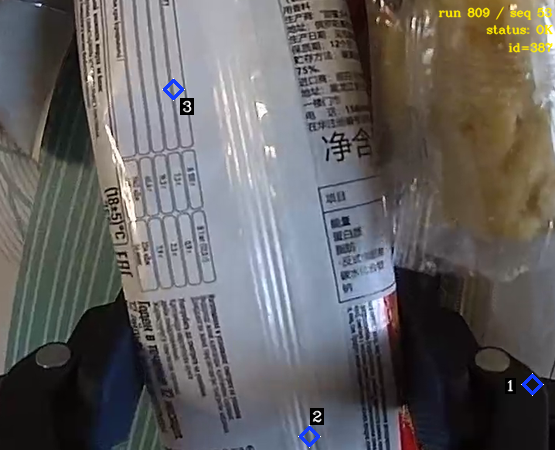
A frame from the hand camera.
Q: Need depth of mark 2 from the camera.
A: 91 mm.
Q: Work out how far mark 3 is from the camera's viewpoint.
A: 81 mm.
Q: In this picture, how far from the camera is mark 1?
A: 71 mm.
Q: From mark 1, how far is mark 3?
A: 82 mm.
